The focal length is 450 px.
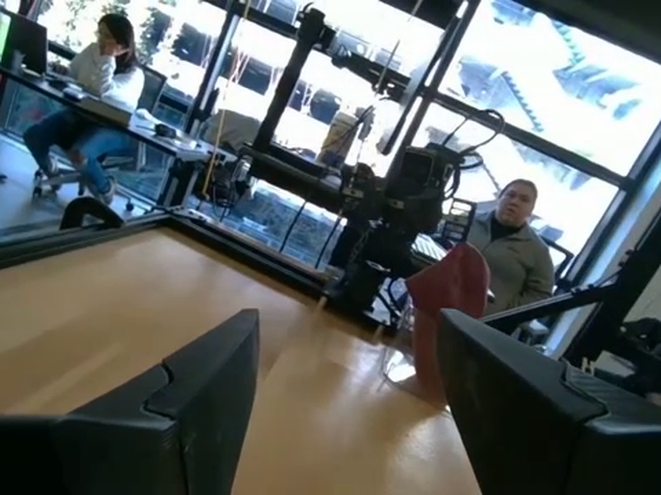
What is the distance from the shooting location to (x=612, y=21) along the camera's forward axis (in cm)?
317.2

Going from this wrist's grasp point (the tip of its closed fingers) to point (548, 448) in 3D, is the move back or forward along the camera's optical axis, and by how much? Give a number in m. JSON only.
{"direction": "back", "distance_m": 0.044}

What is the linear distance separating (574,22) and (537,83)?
1.452 feet

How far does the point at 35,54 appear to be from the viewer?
2.17 metres

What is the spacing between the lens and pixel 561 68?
3.37 meters

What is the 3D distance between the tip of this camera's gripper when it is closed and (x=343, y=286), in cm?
69.0

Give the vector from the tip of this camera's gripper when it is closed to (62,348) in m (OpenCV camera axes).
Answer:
(-0.241, 0.069, 0.269)

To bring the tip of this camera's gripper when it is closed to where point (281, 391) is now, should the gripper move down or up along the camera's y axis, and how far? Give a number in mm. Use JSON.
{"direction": "down", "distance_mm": 134}

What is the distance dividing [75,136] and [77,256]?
2511 mm

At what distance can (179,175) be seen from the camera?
234.9cm

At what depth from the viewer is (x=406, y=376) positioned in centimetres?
63.0

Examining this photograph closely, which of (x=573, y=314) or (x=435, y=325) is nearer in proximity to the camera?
(x=435, y=325)

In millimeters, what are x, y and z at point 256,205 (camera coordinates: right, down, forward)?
(-494, -278, 2956)

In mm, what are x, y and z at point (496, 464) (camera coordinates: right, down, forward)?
(29, 39, 80)

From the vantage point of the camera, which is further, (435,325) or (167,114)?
(167,114)

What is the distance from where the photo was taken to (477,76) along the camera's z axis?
3.46m

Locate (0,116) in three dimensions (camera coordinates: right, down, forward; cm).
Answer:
(-242.9, -96.8, 315.7)

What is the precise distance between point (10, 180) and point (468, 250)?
10.728 feet

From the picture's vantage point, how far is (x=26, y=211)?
8.476 ft

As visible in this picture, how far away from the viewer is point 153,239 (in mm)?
711

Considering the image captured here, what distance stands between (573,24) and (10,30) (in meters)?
3.51

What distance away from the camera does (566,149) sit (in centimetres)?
345.4

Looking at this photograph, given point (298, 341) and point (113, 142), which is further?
point (113, 142)

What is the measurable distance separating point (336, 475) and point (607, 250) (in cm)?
361.5

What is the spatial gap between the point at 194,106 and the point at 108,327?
3345mm

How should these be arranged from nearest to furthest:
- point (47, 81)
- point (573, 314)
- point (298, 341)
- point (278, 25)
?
point (298, 341) < point (573, 314) < point (47, 81) < point (278, 25)

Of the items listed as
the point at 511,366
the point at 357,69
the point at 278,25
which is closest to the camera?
the point at 511,366
